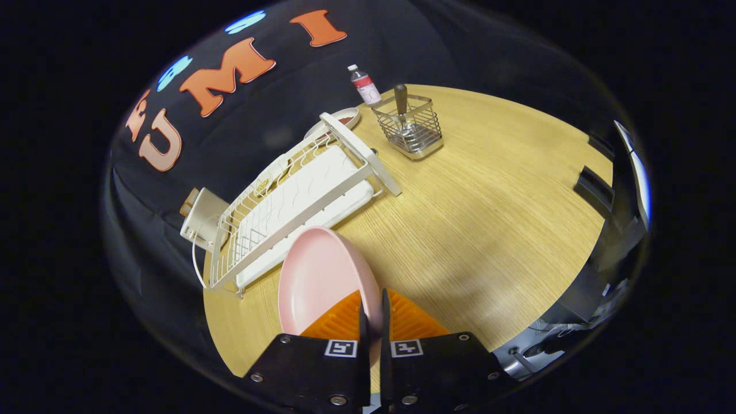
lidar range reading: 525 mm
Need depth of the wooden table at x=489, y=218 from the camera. Close to 7.4 inches.
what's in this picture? a fisheye view of a robot gripper over a wooden table with a pink bowl, a white dish rack, a wire basket and a small bottle, with big letters on the dark backdrop behind.
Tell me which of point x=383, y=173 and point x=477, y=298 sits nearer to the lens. Point x=477, y=298 is in front.
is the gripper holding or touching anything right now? it looks like it's gripping the edge of the pink bowl.
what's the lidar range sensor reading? it's reading 525 mm.
